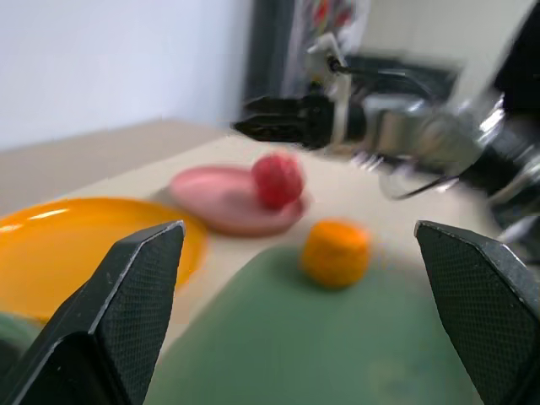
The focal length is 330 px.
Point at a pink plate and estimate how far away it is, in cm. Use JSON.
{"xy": [218, 193], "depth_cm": 48.8}
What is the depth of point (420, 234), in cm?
9.8
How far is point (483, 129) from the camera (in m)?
0.312
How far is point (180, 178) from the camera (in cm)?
48.4
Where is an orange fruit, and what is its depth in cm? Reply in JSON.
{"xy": [334, 257], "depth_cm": 31.3}
